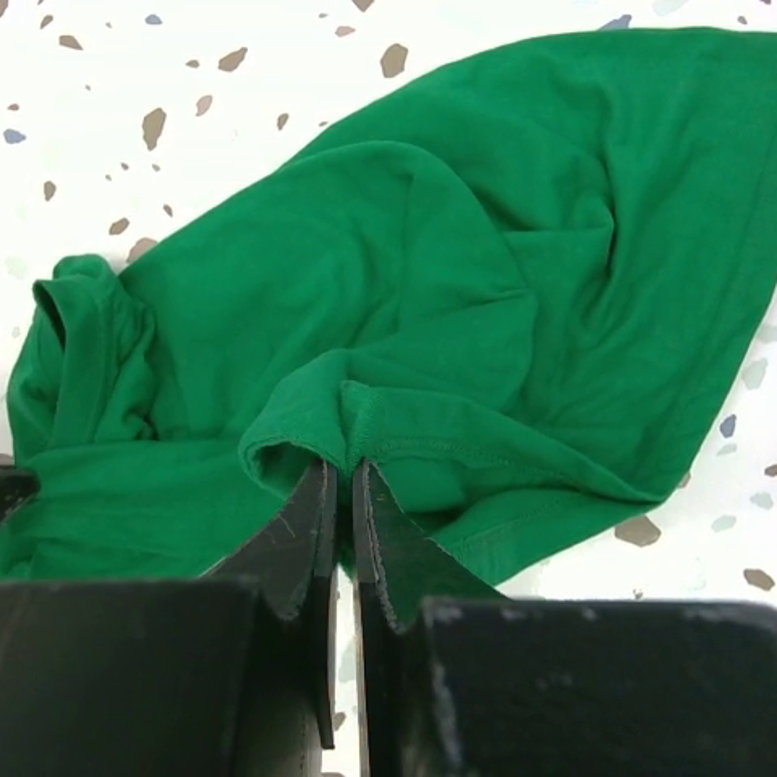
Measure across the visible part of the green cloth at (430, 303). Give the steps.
Real span ≈ 34.5 cm
Edge pixels: (38, 301), (766, 306)
Apparent span = √((766 - 38)² + (306 - 301)²) = 728 px
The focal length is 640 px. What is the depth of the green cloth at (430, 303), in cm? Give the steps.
Depth = focal length · real span / apparent span = 640 · 34.5 / 728 = 30.3 cm
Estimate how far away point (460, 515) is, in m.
0.30
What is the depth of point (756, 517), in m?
0.29
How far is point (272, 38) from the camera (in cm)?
34.8
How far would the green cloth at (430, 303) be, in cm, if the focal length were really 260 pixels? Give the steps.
Depth = focal length · real span / apparent span = 260 · 34.5 / 728 = 12.3 cm
